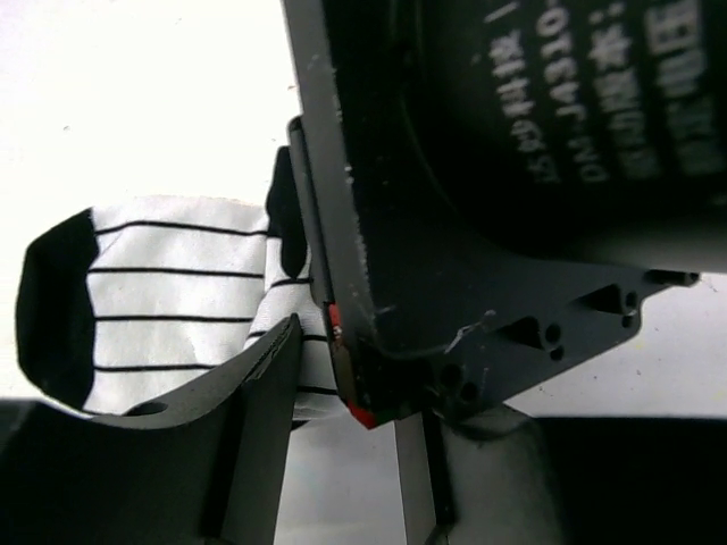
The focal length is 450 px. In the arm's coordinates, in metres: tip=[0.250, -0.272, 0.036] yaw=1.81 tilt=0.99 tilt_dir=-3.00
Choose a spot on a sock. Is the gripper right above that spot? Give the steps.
Sock: pixel (172, 295)
Spot straight below the gripper: (336, 326)
Gap right in the image ≈ -0.063 m
Gap up in the image ≈ 0.011 m
Image right, in the arm's axes = (cos(yaw), sin(yaw)) = (cos(1.81), sin(1.81)) = (-0.237, 0.972)
Image up, in the arm's axes = (-sin(yaw), cos(yaw)) = (-0.972, -0.237)
Move = gap right · image right + gap up · image up = -0.063 · (-0.237, 0.972) + 0.011 · (-0.972, -0.237) = (0.004, -0.064) m
Target = tip + move = (0.250, -0.272) + (0.004, -0.064) = (0.254, -0.336) m
Length of the move = √(0.004² + (-0.064)²) = 0.064 m
Lined up (within 0.02 m)? 0.064 ≥ 0.02, so no
